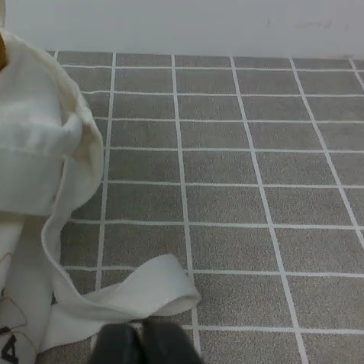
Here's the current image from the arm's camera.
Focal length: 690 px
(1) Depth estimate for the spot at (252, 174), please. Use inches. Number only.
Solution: 17.6
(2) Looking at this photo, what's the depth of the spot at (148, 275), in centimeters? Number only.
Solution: 33.5
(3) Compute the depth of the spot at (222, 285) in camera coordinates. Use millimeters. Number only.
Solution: 362
